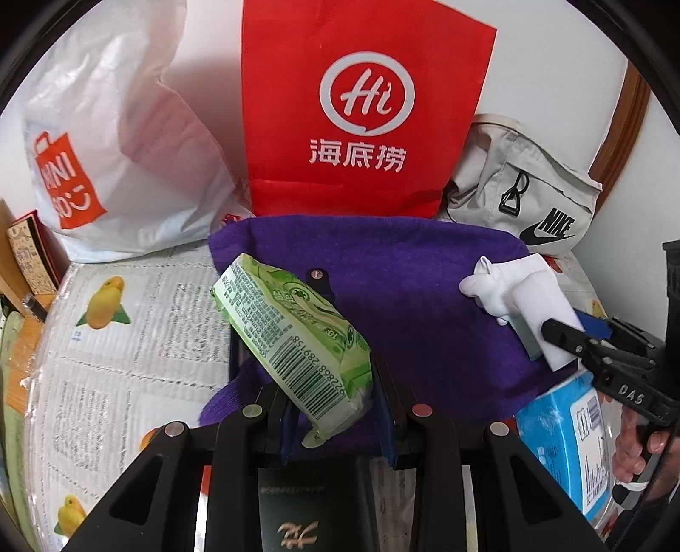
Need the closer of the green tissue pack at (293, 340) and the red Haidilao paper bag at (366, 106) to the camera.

the green tissue pack

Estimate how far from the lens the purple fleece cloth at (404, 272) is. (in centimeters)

26.3 cm

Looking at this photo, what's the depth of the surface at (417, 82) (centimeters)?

16.7 cm

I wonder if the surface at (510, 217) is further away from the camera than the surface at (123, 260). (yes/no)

yes

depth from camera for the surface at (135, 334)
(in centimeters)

18.6 cm

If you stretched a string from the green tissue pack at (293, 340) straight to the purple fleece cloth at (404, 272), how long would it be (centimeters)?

19.6 cm

